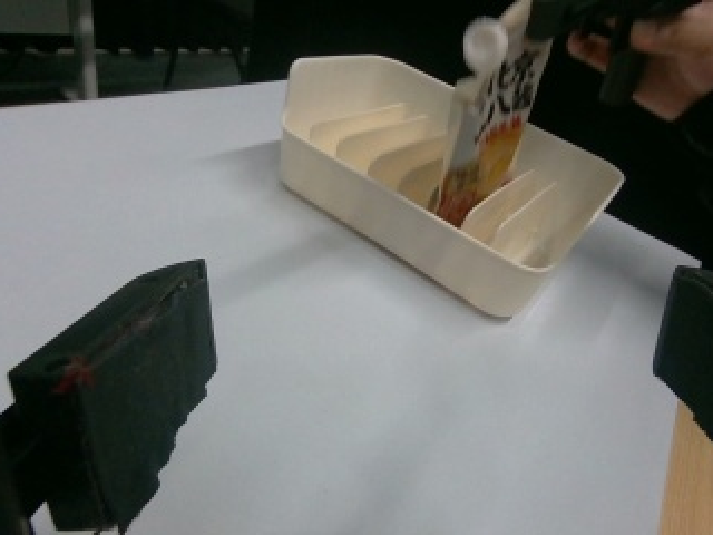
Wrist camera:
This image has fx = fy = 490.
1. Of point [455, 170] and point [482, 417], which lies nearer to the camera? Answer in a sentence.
That's point [482, 417].
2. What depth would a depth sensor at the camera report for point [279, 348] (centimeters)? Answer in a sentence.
It's roughly 25.7 cm from the lens.
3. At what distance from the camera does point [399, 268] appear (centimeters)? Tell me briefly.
Maybe 34.0 cm.
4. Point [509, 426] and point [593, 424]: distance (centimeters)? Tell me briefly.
Just about 5.7 cm.
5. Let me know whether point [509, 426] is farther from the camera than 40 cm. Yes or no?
no
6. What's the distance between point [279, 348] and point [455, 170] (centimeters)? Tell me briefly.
Around 14.7 cm, point to point.
